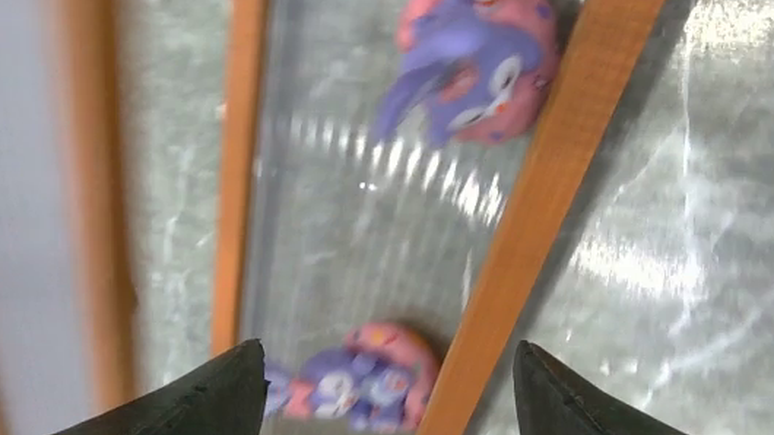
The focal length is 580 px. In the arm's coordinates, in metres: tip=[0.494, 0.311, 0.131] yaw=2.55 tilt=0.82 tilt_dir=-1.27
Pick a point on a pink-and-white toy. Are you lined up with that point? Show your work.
Pink-and-white toy: at (476, 31)
Where the gripper would land if it went straight down: (574, 249)
Offset right in the image ≈ -0.013 m
Offset up in the image ≈ 0.078 m
Image right, in the arm's axes = (cos(yaw), sin(yaw)) = (cos(2.55), sin(2.55)) = (-0.830, 0.558)
Image up, in the arm's axes = (-sin(yaw), cos(yaw)) = (-0.558, -0.830)
Move = offset right × image right + offset up × image up = -0.013 × (-0.830, 0.558) + 0.078 × (-0.558, -0.830) = (-0.033, -0.072) m
New position = tip + move = (0.494, 0.311) + (-0.033, -0.072) = (0.461, 0.239) m
Length of the move = √((-0.033)² + (-0.072)²) = 0.079 m
Lined up (within 0.02 m)? 0.079 ≥ 0.02, so no
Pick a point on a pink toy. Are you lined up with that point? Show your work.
Pink toy: at (376, 381)
Where the gripper would land if it went straight down: (574, 249)
Offset right in the image ≈ -0.080 m
Offset up in the image ≈ -0.078 m
Image right, in the arm's axes = (cos(yaw), sin(yaw)) = (cos(2.55), sin(2.55)) = (-0.830, 0.558)
Image up, in the arm's axes = (-sin(yaw), cos(yaw)) = (-0.558, -0.830)
Move = offset right × image right + offset up × image up = -0.080 × (-0.830, 0.558) + (-0.078) × (-0.558, -0.830) = (0.110, 0.020) m
New position = tip + move = (0.494, 0.311) + (0.110, 0.020) = (0.604, 0.331) m
Length of the move = √(0.110² + 0.020²) = 0.112 m
Lined up (within 0.02 m)? 0.112 ≥ 0.02, so no
